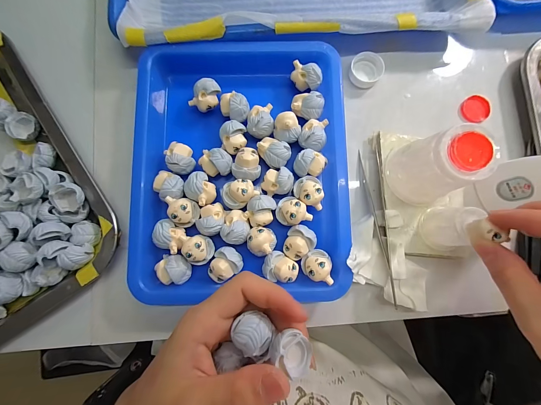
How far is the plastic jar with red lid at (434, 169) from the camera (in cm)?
19.4
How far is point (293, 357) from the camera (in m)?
0.128
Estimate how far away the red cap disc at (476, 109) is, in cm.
24.2
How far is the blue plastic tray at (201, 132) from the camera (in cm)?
21.7
